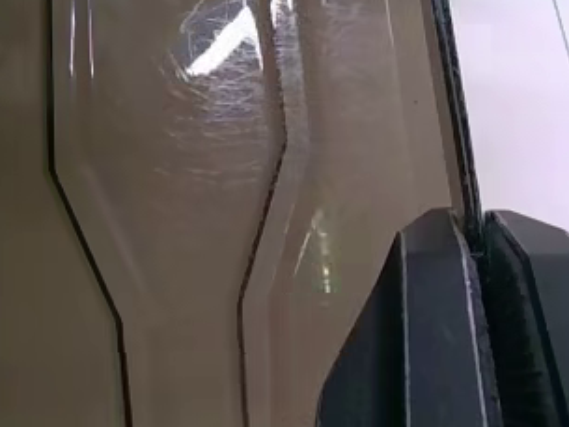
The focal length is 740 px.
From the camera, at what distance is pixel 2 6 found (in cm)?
12.9

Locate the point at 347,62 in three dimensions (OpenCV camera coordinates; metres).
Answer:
(0.011, -0.027, 0.129)

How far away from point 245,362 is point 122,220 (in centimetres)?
3.0

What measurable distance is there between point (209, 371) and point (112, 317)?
1.7 cm

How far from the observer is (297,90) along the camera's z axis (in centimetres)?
12.8

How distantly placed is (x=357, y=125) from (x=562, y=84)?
17.3 centimetres

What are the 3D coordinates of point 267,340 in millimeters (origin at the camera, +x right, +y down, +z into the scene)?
(-2, 20, 118)

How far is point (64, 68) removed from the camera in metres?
0.127

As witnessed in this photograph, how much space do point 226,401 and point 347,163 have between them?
4.4 centimetres

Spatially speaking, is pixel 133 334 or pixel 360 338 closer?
pixel 360 338

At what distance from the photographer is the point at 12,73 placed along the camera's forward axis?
127 millimetres

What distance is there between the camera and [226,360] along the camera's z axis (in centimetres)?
11.7

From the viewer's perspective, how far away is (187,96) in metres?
0.127

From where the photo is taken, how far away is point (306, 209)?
0.123 m

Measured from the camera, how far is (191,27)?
13.0 cm

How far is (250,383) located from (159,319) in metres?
0.017

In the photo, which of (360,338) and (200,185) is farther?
(200,185)

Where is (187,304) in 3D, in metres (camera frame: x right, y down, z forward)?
(-0.015, 0.014, 0.119)

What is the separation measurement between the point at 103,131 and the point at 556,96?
0.192m

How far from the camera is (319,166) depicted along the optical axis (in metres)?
0.125
